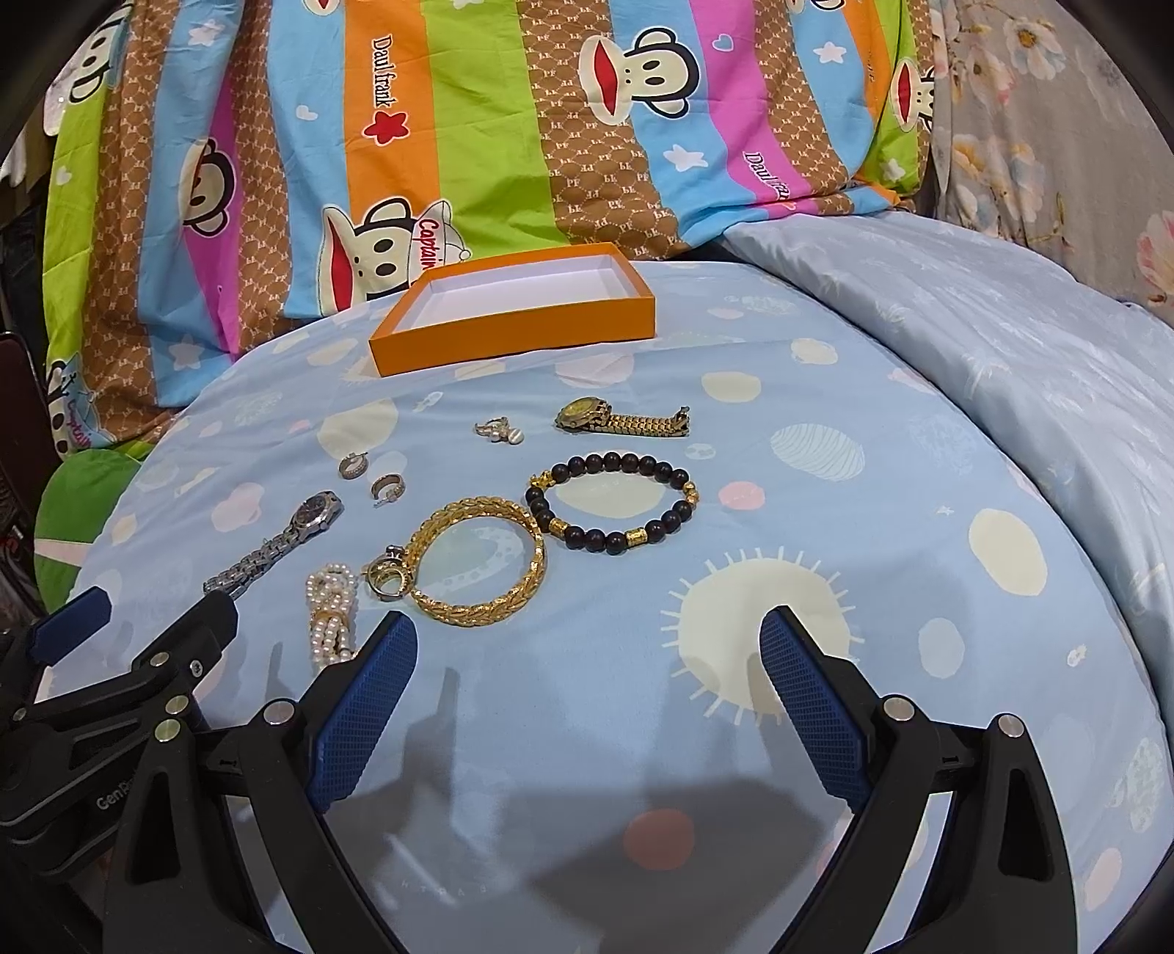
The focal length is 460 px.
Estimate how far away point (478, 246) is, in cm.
53.3
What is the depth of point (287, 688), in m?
0.14
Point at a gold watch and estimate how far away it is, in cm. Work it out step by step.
Position in the image: (593, 415)
Edge pixels: (558, 412), (688, 421)
Apparent size = √((688 − 558)² + (421 − 412)²) = 130 px
True size ≈ 6.7 cm
Depth = focal length × true size / apparent size = 460 × 6.7 / 130 = 23.7 cm
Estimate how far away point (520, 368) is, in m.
0.29
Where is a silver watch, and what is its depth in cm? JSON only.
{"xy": [320, 511], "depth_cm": 19.8}
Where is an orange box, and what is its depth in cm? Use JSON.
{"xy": [483, 323], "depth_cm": 29.2}
